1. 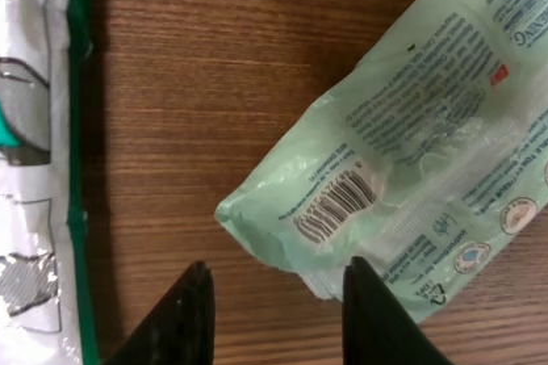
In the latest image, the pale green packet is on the right.
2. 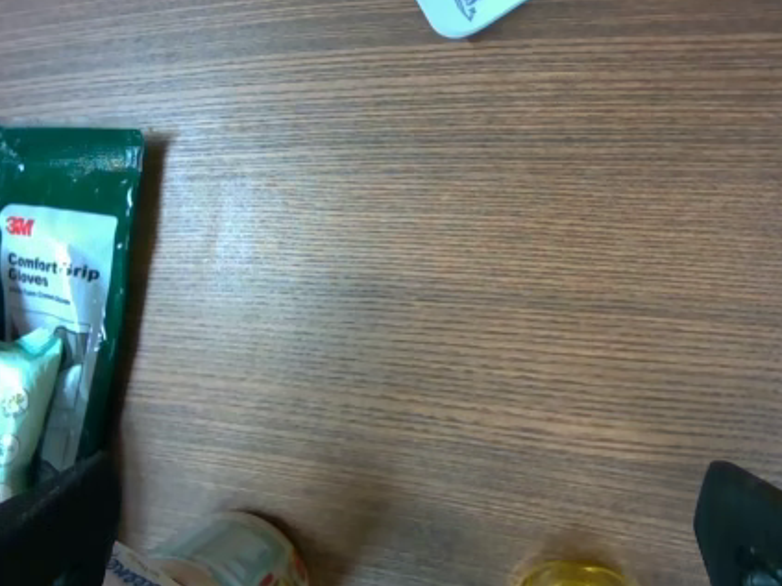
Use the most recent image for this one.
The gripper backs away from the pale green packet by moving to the right.
